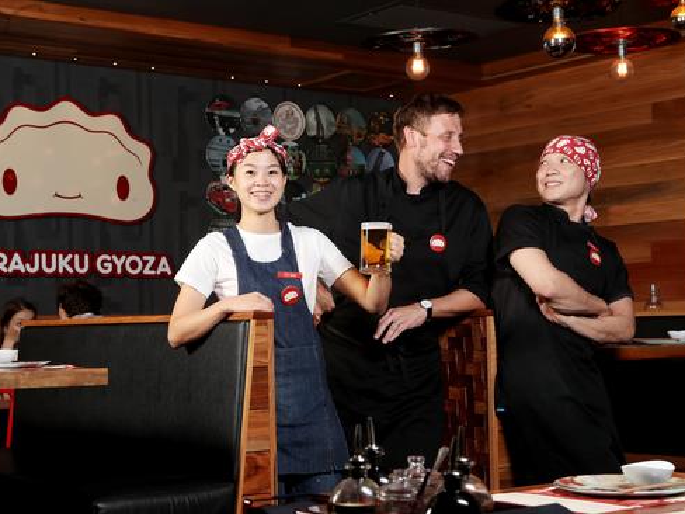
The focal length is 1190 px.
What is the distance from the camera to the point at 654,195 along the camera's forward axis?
915 centimetres

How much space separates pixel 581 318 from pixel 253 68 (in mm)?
6056

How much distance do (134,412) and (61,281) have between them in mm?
4891

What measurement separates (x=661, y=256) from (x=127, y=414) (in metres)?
5.91

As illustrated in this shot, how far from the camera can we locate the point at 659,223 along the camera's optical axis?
9110 millimetres

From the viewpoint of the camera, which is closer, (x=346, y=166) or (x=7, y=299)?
(x=7, y=299)

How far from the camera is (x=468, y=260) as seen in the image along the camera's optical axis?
13.3 ft

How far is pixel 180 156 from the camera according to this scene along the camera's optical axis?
31.2 feet

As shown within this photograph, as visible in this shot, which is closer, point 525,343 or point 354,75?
point 525,343

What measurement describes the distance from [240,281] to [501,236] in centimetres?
82

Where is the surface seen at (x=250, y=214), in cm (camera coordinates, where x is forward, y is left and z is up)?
(355, 27, 13)

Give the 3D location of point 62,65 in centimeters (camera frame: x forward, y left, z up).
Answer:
(892, 211, 144)

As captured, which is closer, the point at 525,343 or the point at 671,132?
the point at 525,343

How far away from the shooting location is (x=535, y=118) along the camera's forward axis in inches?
397

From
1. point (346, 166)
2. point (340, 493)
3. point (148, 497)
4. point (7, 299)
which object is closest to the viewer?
point (340, 493)

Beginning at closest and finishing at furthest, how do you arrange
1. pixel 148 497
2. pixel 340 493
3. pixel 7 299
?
pixel 340 493, pixel 148 497, pixel 7 299

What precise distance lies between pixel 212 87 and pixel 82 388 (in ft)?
18.3

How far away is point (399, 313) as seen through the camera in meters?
3.81

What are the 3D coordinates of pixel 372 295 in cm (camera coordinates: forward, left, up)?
(360, -9, -12)

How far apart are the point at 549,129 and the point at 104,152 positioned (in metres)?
3.69

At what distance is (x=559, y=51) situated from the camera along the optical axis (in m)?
5.88

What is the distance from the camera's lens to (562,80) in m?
9.87

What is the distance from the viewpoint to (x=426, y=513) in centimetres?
165
